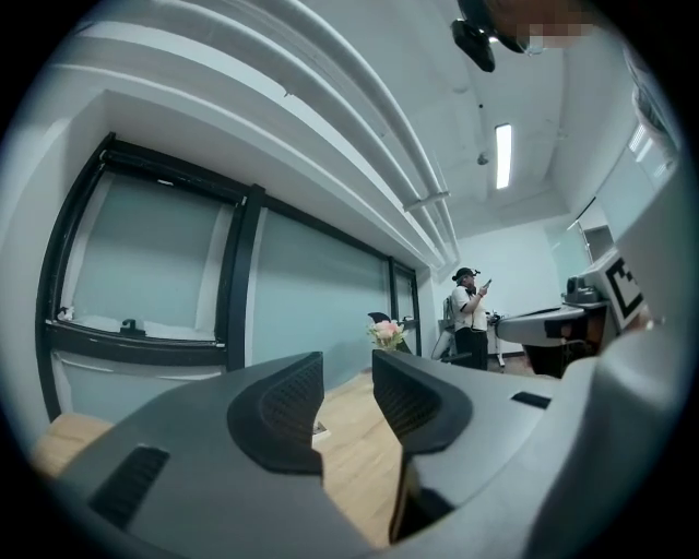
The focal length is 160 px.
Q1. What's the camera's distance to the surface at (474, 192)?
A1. 261 centimetres

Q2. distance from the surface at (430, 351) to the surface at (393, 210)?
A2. 206 centimetres

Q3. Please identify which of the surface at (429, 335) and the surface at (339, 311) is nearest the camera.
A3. The surface at (339, 311)

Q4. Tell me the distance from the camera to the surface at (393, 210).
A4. 143 centimetres

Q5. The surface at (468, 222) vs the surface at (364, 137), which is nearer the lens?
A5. The surface at (364, 137)

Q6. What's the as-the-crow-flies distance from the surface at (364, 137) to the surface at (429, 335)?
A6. 252 centimetres

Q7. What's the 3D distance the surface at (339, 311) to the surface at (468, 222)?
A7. 348 centimetres

